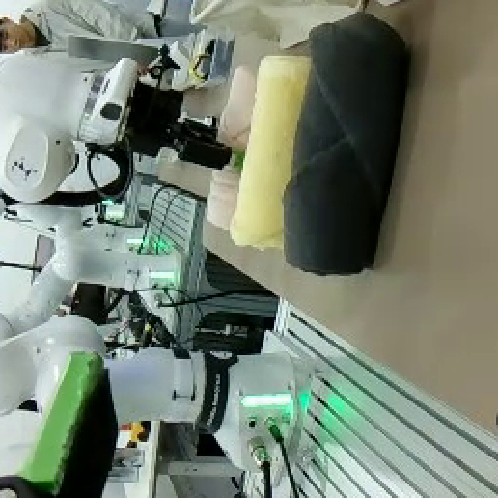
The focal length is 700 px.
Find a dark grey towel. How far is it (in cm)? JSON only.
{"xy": [348, 124], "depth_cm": 56.3}
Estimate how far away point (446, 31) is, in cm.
54.6
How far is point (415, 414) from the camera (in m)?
0.763
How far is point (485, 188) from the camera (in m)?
0.465
